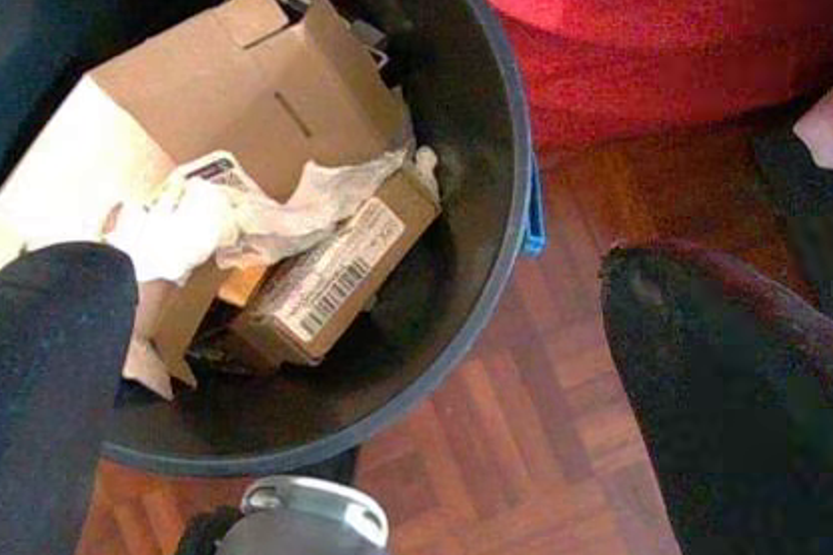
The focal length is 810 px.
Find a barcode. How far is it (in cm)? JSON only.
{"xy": [335, 303], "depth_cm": 49.8}
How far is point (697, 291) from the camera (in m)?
0.082
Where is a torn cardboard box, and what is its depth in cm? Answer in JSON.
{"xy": [211, 109], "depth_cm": 47.2}
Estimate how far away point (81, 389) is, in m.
0.081
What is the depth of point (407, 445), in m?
0.659
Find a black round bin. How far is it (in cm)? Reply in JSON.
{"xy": [219, 151], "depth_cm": 48.8}
